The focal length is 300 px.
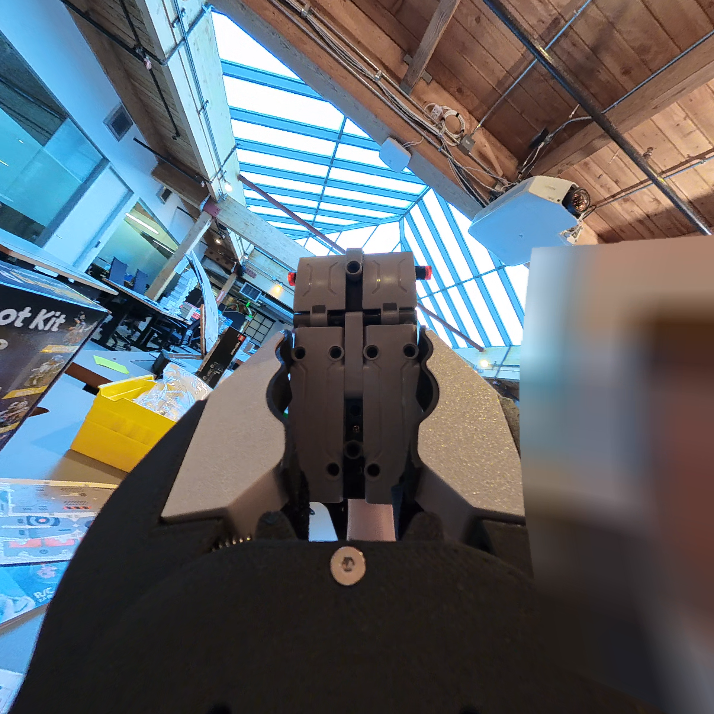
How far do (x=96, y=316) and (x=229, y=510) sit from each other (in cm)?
34.1

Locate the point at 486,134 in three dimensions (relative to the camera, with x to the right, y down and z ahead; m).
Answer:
(1.091, -1.864, 2.513)

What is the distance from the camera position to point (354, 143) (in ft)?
15.96

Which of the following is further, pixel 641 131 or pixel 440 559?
pixel 641 131

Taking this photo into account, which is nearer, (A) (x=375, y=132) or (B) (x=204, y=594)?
(B) (x=204, y=594)

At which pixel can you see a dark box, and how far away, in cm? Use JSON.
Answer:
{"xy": [38, 347], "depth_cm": 25.5}

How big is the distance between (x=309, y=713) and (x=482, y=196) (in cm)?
298.1

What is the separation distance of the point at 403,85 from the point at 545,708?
120.18 inches

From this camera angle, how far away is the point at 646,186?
87.88 inches

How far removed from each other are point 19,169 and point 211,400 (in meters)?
6.45

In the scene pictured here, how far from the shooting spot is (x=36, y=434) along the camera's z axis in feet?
1.43

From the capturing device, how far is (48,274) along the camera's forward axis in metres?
2.14

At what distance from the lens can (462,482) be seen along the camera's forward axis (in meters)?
0.07

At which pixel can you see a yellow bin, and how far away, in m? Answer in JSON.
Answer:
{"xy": [119, 421], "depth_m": 0.454}

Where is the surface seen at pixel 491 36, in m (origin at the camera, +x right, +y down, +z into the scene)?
(0.885, -2.102, 1.966)

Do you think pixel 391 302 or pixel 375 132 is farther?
pixel 375 132

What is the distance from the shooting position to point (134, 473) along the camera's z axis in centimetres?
7.0

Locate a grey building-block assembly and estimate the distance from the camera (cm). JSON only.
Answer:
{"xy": [353, 386], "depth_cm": 13.0}

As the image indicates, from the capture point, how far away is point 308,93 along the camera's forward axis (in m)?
4.40

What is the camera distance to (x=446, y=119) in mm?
2415
